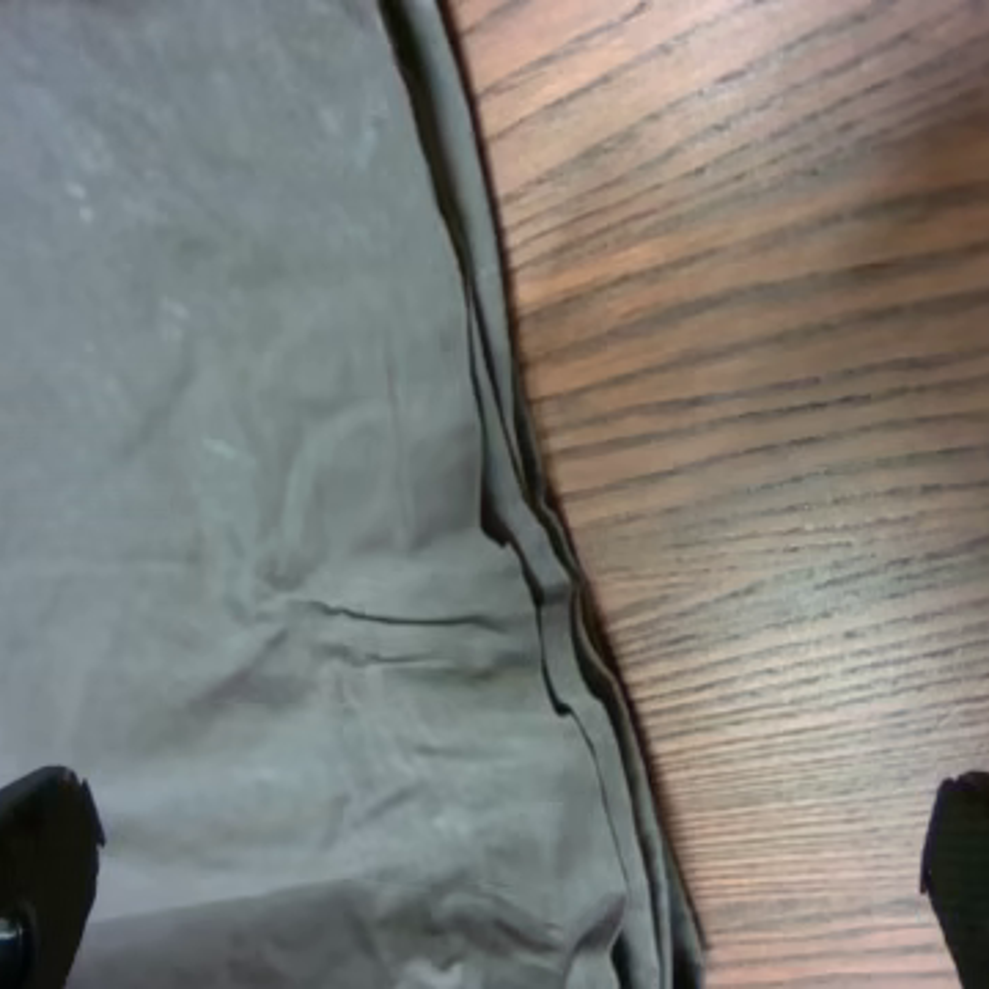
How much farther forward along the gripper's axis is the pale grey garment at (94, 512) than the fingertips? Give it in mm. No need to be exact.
around 139 mm
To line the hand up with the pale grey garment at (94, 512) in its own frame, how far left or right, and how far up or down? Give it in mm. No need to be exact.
111 mm to the left / 32 mm down
